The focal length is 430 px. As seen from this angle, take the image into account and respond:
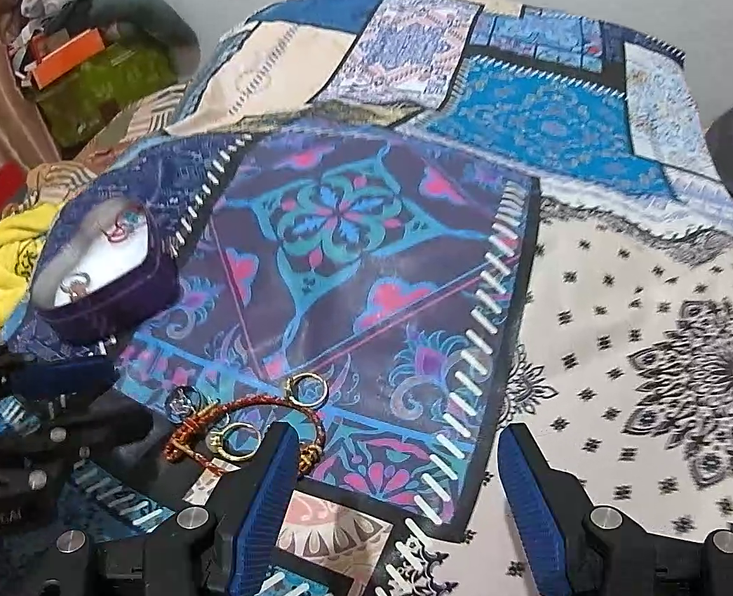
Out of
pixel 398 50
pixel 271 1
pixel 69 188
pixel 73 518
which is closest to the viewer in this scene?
pixel 73 518

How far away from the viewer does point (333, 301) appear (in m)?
0.210

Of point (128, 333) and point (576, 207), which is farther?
point (576, 207)

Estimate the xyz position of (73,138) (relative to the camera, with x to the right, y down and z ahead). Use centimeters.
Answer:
(-118.5, -65.7, 136.9)

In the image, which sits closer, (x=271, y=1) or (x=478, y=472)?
(x=478, y=472)

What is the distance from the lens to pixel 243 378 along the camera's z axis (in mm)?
200

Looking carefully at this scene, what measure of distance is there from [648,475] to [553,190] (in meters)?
0.215

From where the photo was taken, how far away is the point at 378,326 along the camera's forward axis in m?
0.200

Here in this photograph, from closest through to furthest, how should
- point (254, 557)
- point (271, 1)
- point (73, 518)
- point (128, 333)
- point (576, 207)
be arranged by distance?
point (254, 557)
point (73, 518)
point (128, 333)
point (576, 207)
point (271, 1)

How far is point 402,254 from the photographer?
0.211 metres

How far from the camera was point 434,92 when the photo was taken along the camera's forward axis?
0.492 meters

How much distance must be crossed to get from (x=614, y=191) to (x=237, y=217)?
285 millimetres

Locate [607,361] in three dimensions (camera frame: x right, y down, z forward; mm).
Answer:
(105, 27, 168)

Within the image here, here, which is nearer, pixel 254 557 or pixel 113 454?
pixel 254 557

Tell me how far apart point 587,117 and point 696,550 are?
1.652ft

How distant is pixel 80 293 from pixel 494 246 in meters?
0.232

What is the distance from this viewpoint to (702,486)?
9.6 cm

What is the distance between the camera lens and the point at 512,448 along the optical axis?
100mm

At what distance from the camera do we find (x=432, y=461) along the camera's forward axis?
6.47 inches

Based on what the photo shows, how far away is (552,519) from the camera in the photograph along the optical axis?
71mm

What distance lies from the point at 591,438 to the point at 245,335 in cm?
16.6

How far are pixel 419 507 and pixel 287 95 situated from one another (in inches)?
20.73

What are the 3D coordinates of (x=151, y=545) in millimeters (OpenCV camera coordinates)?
(-40, 44, 63)
